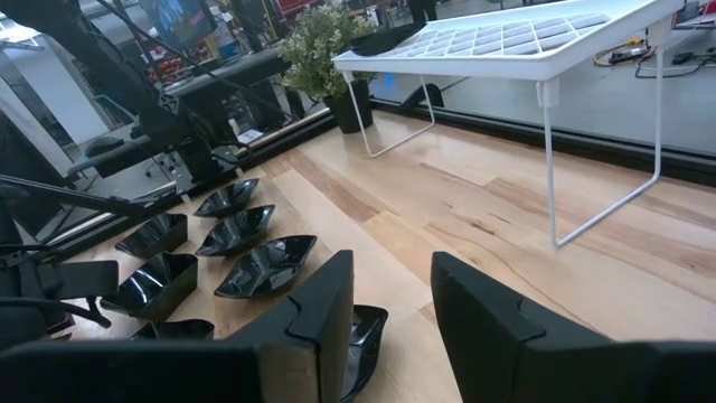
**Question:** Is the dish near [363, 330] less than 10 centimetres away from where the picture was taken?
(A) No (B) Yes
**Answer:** A

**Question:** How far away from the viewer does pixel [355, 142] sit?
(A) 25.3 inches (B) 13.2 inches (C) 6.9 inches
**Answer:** A

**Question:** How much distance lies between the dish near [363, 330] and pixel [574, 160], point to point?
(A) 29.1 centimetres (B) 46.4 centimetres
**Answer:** A

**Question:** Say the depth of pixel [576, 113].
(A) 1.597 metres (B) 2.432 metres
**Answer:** B

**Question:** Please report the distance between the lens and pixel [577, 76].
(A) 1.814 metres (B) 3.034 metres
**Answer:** B

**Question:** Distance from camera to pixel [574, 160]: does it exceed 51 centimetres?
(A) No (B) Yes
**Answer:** A

